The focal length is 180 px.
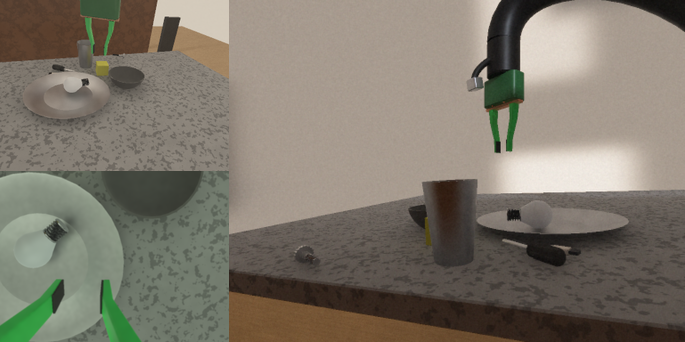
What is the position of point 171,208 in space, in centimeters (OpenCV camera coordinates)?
(8.0, -6.7, 24.4)

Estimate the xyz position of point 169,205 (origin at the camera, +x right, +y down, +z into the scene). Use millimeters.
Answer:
(79, -75, 253)

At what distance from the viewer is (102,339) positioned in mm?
323

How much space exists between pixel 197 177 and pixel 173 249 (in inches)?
4.43

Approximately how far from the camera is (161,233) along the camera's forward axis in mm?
288

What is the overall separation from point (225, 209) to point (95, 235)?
0.21 metres

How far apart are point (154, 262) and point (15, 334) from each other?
24.6 cm

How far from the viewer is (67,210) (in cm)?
26.7

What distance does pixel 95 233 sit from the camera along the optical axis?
0.897 feet

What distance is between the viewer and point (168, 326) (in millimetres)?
322

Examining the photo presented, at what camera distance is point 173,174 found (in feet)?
0.86

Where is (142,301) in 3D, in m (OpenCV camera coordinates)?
(0.049, 0.078, 0.311)

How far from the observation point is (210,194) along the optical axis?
0.913 ft

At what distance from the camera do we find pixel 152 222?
284mm

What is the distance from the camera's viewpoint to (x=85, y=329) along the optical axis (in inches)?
11.59

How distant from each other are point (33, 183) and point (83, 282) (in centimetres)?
17.0
